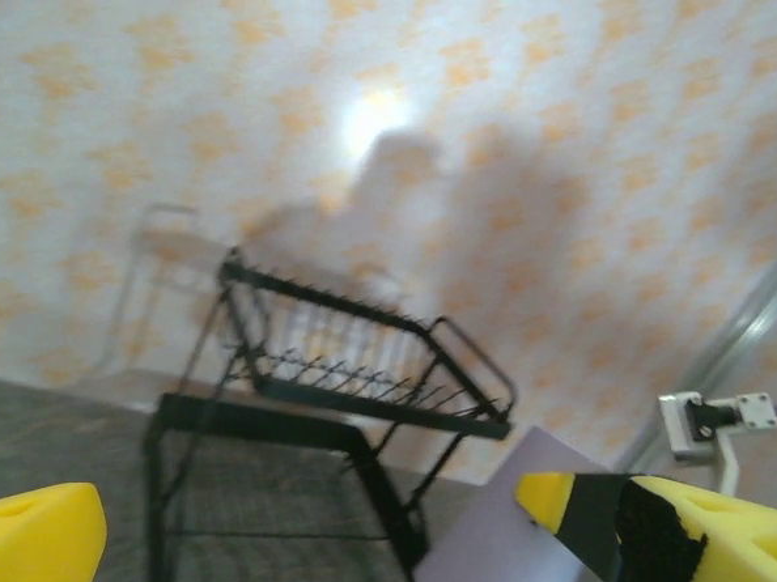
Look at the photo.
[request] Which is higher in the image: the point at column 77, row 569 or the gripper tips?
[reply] the gripper tips
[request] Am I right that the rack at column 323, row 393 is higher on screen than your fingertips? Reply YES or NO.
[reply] YES
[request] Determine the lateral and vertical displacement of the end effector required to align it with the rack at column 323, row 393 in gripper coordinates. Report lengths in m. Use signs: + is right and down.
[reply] -0.029, +0.149
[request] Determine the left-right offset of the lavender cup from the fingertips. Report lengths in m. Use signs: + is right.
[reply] +0.079
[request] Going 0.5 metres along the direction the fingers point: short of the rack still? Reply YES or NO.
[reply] NO
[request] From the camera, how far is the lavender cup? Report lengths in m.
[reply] 0.306
